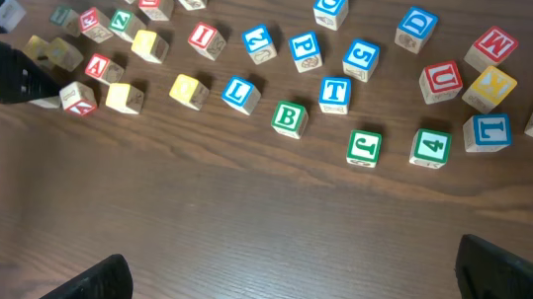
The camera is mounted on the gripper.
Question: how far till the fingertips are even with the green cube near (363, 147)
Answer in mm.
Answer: About 222 mm along the axis.

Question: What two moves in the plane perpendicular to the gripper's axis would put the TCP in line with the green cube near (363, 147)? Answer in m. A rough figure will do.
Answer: It's 0.08 m right and 0.06 m down in the gripper's frame.

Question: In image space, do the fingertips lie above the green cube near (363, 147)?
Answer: No.

